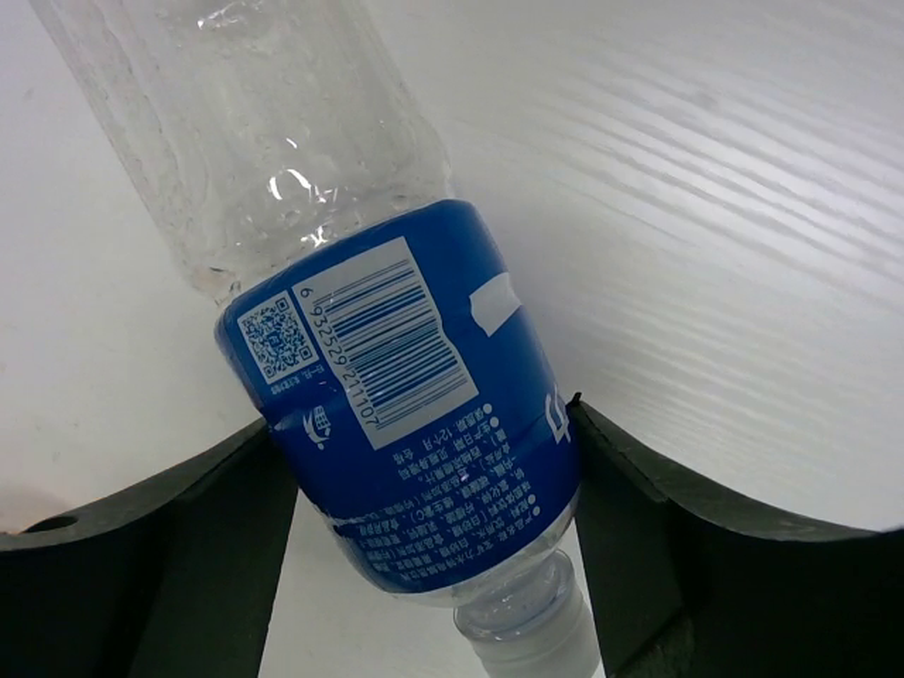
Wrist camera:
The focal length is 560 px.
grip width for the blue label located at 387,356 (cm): 6
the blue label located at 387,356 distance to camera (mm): 105
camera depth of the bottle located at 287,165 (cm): 18
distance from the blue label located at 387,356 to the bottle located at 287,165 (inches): 4
